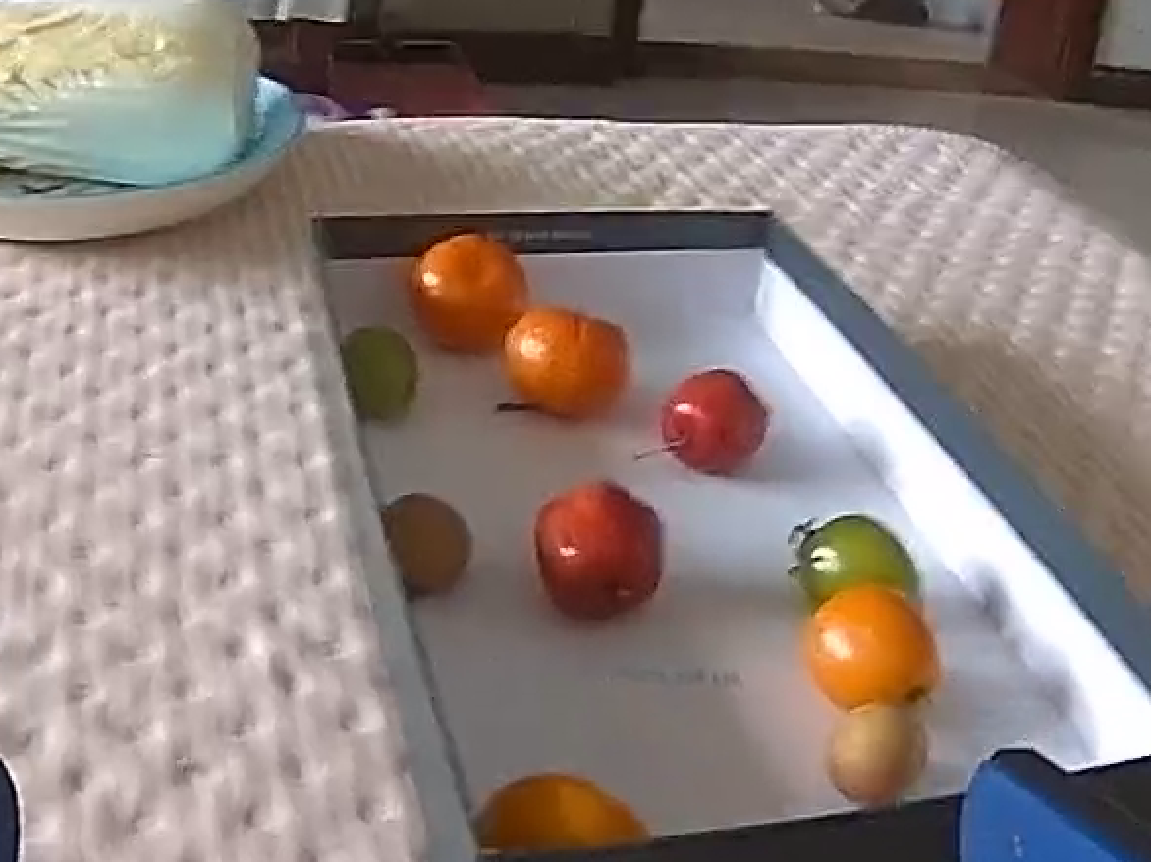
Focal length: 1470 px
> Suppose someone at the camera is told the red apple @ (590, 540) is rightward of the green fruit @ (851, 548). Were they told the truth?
No
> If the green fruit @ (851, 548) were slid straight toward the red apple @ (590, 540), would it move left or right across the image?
Left
